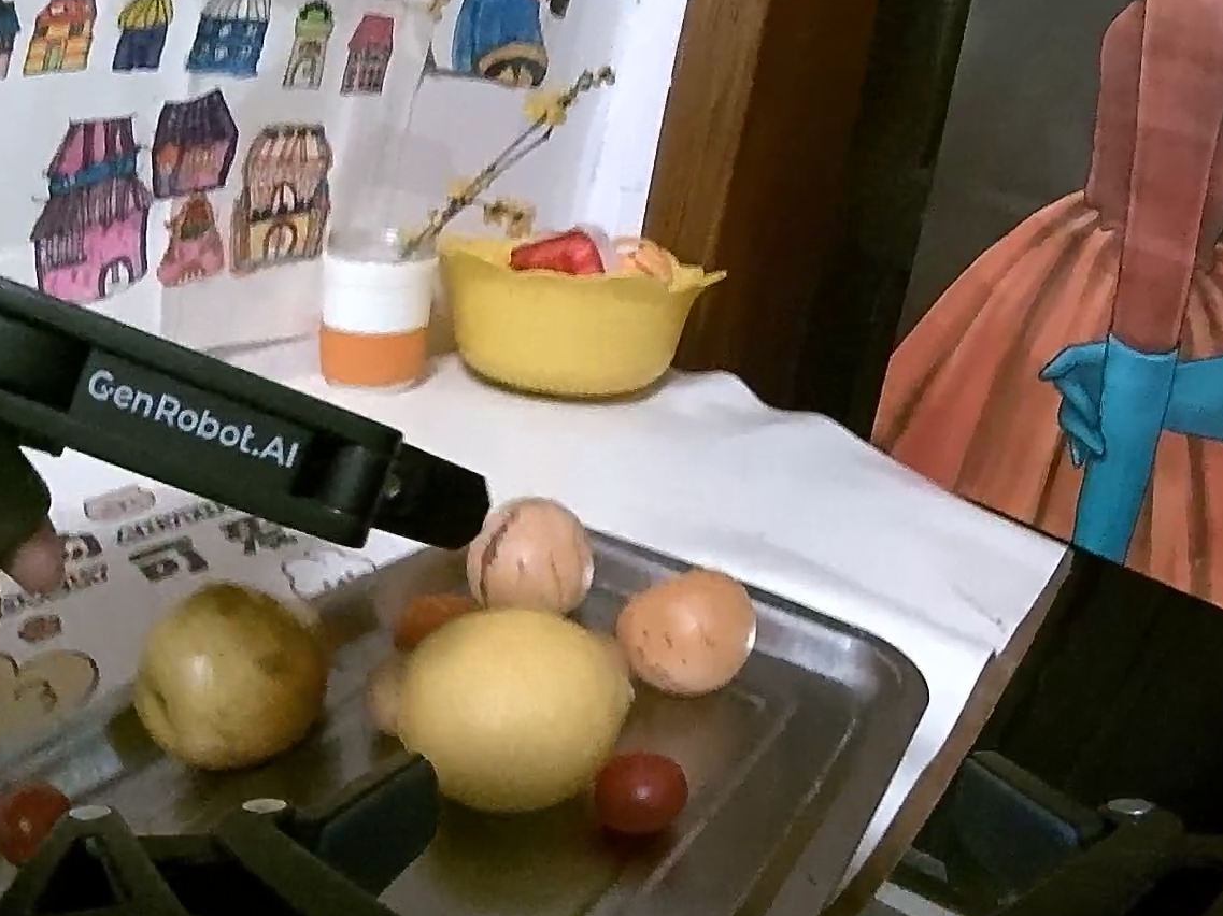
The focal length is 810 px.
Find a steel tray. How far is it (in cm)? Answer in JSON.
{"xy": [859, 673], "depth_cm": 30.6}
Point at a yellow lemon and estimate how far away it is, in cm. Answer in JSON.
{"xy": [513, 706], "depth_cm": 19.7}
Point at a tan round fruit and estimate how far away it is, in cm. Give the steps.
Position in the image: (686, 631)
Edge pixels: (666, 579), (716, 690)
Size in the image = √((716 − 666)² + (690 − 579)²) = 122 px
Actual size ≈ 4.1 cm
Depth = focal length × actual size / size in the image = 810 × 4.1 / 122 = 27.2 cm
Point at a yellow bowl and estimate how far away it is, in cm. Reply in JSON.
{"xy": [569, 324], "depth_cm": 51.4}
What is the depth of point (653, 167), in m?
0.655
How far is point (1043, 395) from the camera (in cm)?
74.6
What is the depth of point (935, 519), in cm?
50.3
